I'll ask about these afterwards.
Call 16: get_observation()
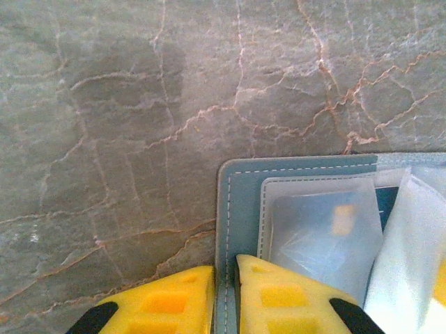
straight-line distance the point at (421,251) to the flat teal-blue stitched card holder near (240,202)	8.0 cm
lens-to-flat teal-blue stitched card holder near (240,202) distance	8.8 cm
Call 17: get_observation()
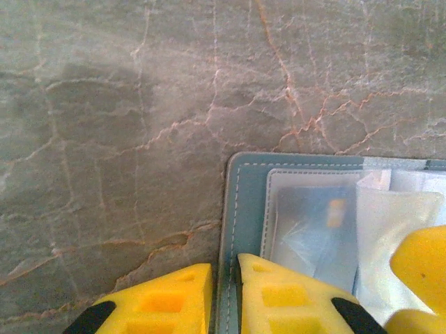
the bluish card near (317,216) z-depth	10.5 cm
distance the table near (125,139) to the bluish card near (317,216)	7.5 cm
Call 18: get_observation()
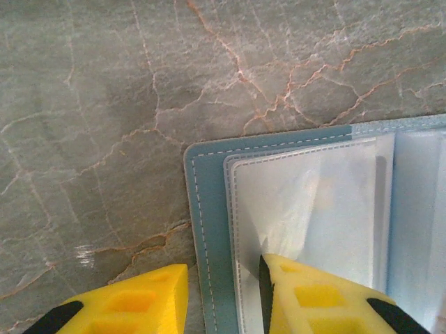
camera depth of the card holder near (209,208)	9.3 cm
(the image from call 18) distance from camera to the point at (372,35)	9.3 cm
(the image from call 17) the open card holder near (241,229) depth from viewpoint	9.4 cm
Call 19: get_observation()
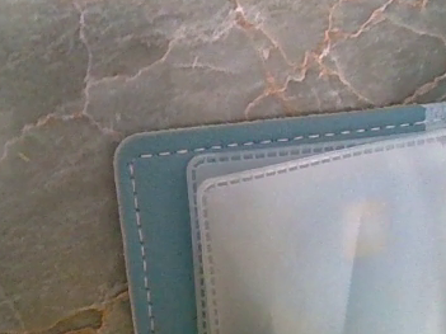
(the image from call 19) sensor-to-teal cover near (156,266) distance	9.1 cm
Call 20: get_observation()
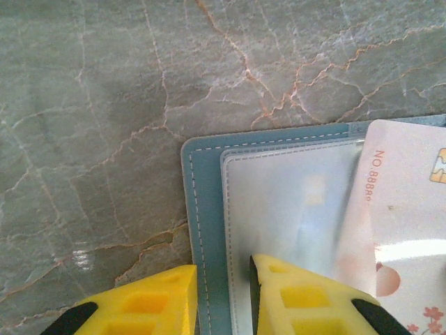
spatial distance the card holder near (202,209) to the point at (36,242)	5.3 cm
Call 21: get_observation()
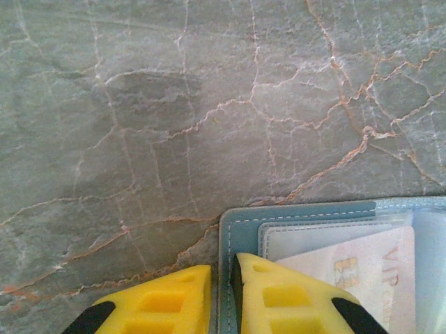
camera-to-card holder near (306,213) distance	9.5 cm
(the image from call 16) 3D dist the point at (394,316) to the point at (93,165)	13.1 cm
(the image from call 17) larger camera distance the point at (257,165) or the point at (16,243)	the point at (257,165)
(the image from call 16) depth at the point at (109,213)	7.8 cm
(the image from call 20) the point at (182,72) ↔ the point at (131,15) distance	2.1 cm
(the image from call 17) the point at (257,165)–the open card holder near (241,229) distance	2.3 cm
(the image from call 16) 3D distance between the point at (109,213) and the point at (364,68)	9.3 cm
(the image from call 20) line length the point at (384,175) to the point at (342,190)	1.4 cm
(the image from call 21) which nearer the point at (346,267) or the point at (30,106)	the point at (30,106)
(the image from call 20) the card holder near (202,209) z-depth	9.2 cm
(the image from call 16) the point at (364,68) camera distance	9.0 cm
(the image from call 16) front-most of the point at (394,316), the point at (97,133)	the point at (97,133)
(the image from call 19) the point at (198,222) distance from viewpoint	9.1 cm
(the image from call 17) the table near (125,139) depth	7.6 cm
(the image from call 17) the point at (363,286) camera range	11.9 cm
